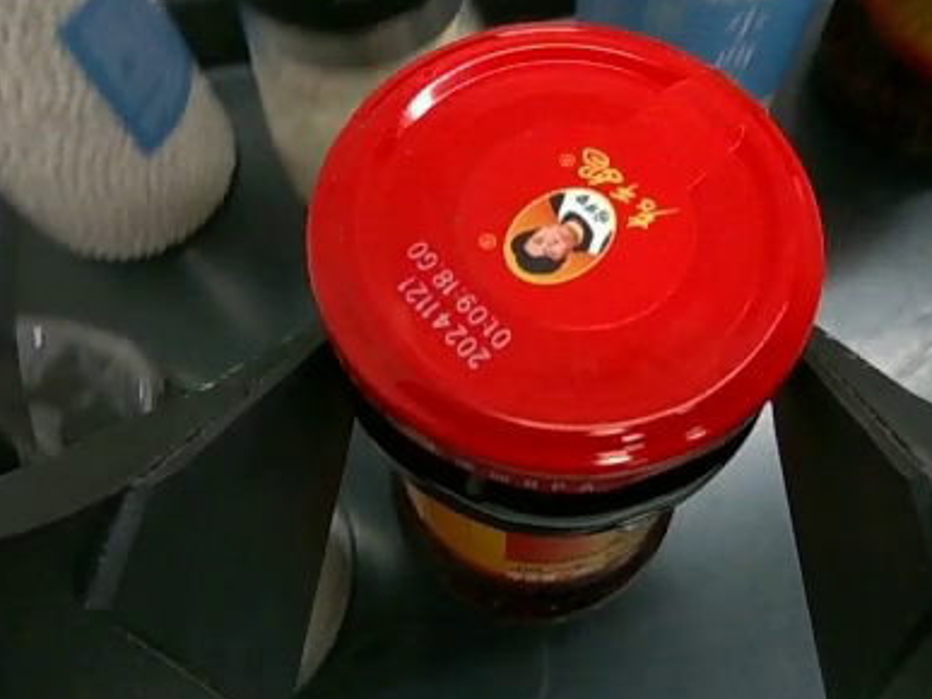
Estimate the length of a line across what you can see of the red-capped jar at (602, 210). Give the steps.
Real size ≈ 6.7 cm
Edge pixels: (396, 467), (715, 71)
Size in pixels = √((715 - 396)² + (467 - 71)²) = 509 px
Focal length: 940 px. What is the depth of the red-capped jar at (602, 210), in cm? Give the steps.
Depth = focal length · real size / size in pixels = 940 · 6.7 / 509 = 12.4 cm
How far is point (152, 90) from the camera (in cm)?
21.5
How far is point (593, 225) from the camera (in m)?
0.12
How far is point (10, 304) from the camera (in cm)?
25.1
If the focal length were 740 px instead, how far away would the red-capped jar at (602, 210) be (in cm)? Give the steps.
Depth = focal length · real size / size in pixels = 740 · 6.7 / 509 = 9.7 cm
